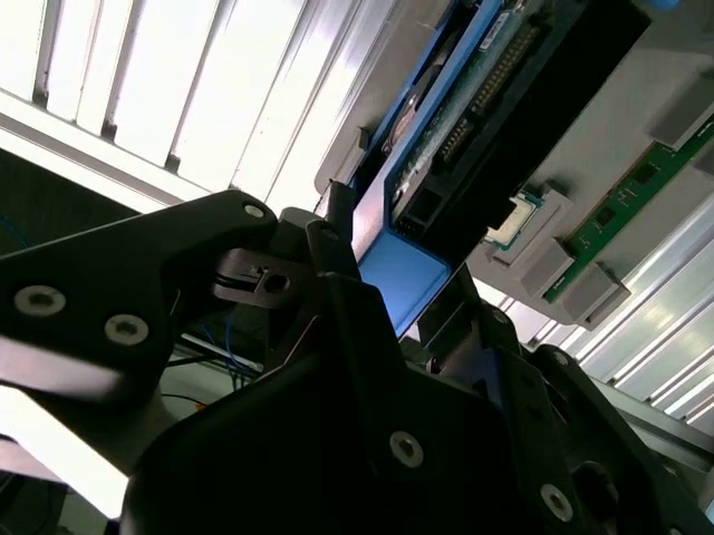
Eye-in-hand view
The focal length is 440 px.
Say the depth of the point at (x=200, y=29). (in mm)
Depth: 231 millimeters.
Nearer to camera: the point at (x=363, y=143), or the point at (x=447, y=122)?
Should be the point at (x=447, y=122).
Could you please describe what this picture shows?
A black robotic gripper is seen up close at a blue-framed piece of computer hardware, with other electronic components on a grey holder and ridged, shiny metal surfaces behind.
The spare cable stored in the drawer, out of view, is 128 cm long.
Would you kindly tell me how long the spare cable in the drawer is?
The spare cable in the drawer is 128 cm long.
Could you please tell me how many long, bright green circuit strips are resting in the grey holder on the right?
There is one long, bright green circuit strip in the grey holder.
